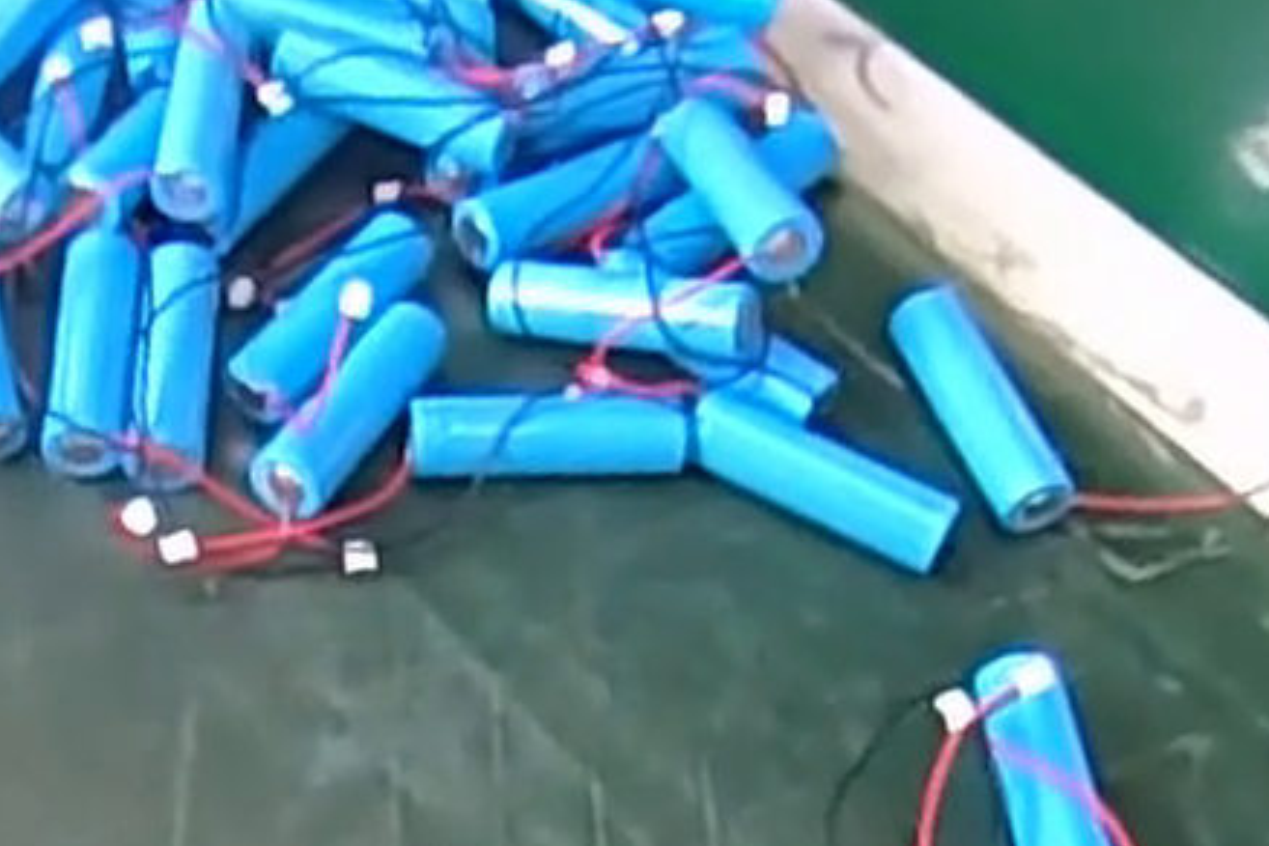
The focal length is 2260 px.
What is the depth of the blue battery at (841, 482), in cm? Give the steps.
Edges: (691, 420), (950, 540)
Real size ≈ 5.1 cm
Apparent size = √((950 − 691)² + (540 − 420)²) = 285 px
Depth = focal length × real size / apparent size = 2260 × 5.1 / 285 = 40.4 cm
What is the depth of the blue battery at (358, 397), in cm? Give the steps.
Edges: (437, 314), (263, 508)
Real size ≈ 4.6 cm
Apparent size = √((437 − 263)² + (508 − 314)²) = 261 px
Depth = focal length × real size / apparent size = 2260 × 4.6 / 261 = 39.8 cm
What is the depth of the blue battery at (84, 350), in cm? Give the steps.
Edges: (108, 223), (79, 480)
Real size ≈ 4.7 cm
Apparent size = √((108 − 79)² + (480 − 223)²) = 259 px
Depth = focal length × real size / apparent size = 2260 × 4.7 / 259 = 41.0 cm
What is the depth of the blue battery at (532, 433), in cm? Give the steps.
Edges: (407, 438), (692, 433)
Real size ≈ 5.1 cm
Apparent size = √((692 − 407)² + (438 − 433)²) = 285 px
Depth = focal length × real size / apparent size = 2260 × 5.1 / 285 = 40.4 cm
